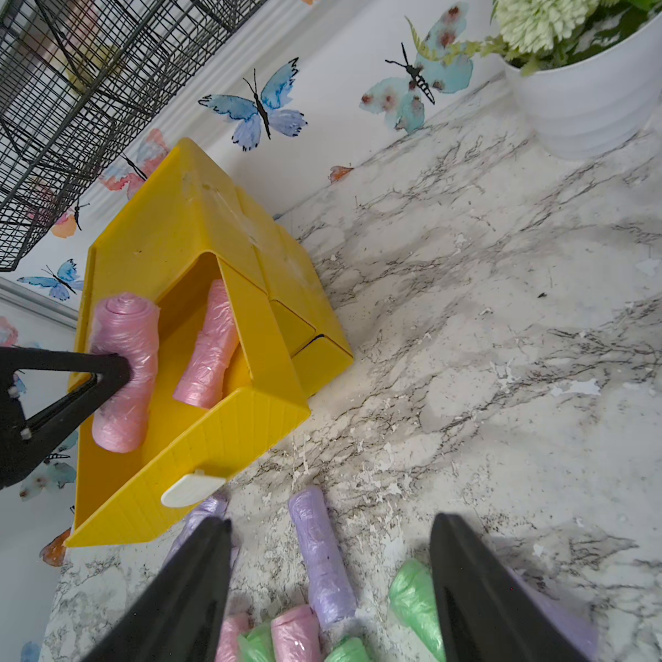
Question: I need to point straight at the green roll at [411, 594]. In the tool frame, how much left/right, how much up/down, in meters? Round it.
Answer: 0.07 m to the right / 0.21 m down

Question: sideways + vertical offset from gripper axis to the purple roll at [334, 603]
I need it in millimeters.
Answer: 10 mm to the right / 249 mm down

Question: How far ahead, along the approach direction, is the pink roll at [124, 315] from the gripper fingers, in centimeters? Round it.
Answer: 14 cm

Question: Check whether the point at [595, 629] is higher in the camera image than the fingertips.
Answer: No

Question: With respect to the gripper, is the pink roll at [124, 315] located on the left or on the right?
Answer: Left

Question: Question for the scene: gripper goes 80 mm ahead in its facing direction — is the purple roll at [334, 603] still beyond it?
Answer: Yes

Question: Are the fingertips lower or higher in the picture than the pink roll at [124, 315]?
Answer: Lower

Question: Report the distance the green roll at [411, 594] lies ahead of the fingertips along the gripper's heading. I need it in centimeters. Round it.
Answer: 11 cm

